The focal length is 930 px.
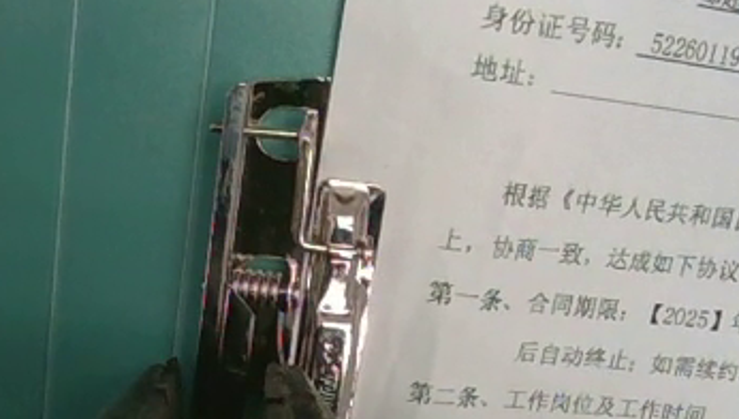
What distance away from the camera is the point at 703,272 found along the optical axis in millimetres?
164

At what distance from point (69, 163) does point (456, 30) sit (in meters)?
0.062

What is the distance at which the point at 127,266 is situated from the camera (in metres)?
0.143

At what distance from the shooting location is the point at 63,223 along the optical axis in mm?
140

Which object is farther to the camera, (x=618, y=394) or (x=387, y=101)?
(x=618, y=394)

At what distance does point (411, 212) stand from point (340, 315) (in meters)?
0.019

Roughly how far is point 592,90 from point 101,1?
0.077 metres

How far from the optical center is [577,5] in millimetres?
148

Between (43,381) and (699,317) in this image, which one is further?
(699,317)

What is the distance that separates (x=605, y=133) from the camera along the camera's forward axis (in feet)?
0.502

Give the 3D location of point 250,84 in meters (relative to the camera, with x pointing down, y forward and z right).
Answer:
(-0.018, 0.137, -0.018)

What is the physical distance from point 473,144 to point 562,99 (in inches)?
0.62

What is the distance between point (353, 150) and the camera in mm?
142

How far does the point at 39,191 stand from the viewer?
138 mm

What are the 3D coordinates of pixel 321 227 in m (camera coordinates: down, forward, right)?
(0.003, 0.141, -0.008)

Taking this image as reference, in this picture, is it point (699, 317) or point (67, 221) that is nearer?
point (67, 221)

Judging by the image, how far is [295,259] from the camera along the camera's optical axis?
5.52 inches

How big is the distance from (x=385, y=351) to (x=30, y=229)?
6.0 cm

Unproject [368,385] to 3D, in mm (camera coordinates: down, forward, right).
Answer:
(29, 151, -1)

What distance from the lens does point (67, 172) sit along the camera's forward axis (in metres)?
0.138
